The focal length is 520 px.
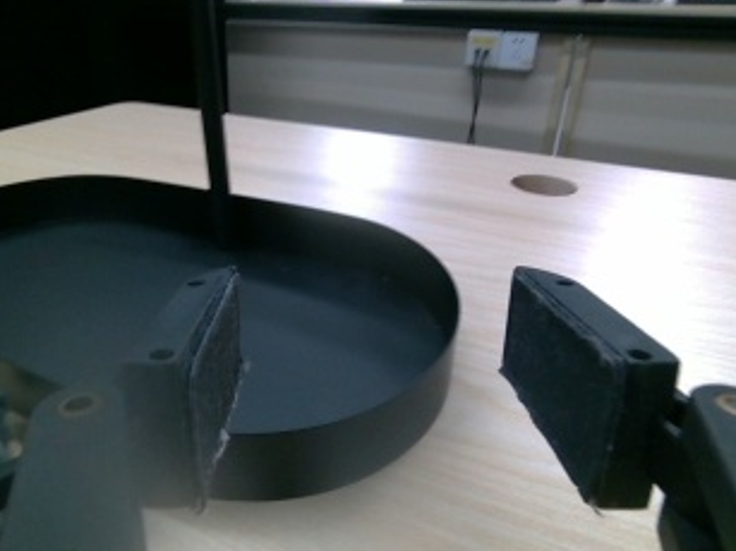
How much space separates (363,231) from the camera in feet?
0.870

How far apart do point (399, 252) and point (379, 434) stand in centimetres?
11.2

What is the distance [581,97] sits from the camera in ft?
4.224

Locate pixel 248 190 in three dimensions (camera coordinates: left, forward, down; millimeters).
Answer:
(94, 399, -66)

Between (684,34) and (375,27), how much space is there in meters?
0.726

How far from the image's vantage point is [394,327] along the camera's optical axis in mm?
236

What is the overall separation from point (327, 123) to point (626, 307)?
4.783 ft

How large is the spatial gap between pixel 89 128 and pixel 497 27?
1042 millimetres

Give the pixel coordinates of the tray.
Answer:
(360, 406)

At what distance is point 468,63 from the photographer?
1.355 m

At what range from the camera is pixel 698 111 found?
1.181 metres

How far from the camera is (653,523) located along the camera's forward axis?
161 mm

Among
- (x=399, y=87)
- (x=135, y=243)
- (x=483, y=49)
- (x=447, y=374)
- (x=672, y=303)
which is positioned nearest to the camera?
(x=447, y=374)

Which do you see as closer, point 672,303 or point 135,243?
point 672,303

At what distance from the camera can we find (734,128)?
116.2cm

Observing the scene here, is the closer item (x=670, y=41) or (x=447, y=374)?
(x=447, y=374)

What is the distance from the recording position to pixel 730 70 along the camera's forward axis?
1.128 meters

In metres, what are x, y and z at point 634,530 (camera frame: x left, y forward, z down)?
(-0.078, 0.158, 0.075)
